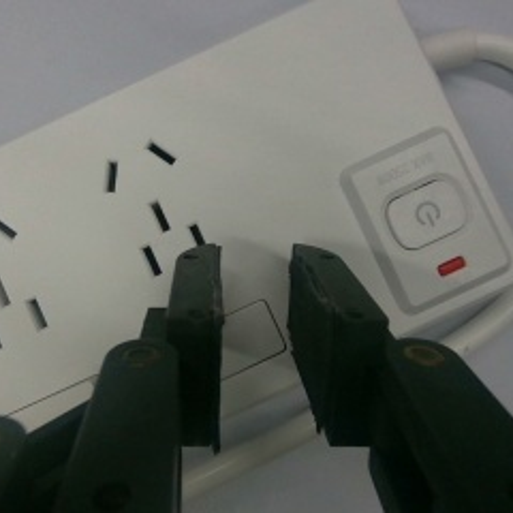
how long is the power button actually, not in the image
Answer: 0.018 meters
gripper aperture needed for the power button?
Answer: 0.013 meters
